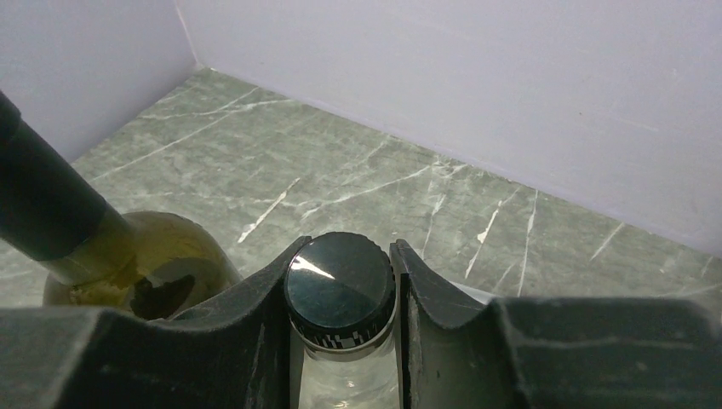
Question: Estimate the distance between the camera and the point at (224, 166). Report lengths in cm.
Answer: 46.5

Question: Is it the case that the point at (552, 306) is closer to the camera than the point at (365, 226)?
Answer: yes

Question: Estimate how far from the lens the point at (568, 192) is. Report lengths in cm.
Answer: 40.7

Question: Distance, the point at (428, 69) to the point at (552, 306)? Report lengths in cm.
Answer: 39.7

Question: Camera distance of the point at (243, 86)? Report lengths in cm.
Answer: 56.4

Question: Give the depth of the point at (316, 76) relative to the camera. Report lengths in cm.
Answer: 49.4

